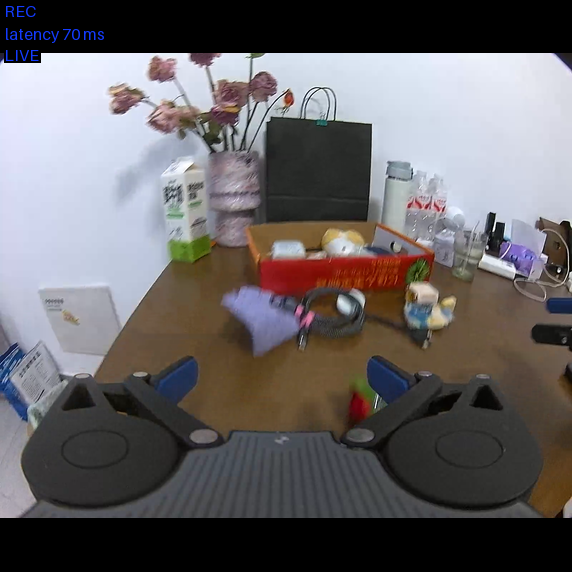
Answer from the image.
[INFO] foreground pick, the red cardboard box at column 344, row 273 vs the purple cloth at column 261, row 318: purple cloth
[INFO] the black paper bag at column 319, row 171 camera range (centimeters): 58
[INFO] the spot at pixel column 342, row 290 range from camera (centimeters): 38
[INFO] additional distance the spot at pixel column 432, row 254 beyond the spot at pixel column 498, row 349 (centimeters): 14
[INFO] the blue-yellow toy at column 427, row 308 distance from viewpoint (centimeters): 37
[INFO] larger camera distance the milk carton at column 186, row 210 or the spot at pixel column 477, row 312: milk carton at column 186, row 210
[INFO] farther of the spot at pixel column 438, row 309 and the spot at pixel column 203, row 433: spot at pixel column 438, row 309
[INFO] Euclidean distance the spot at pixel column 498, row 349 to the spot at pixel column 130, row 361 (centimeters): 51
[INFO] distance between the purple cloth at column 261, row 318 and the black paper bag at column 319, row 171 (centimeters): 44
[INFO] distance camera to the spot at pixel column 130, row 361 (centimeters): 28
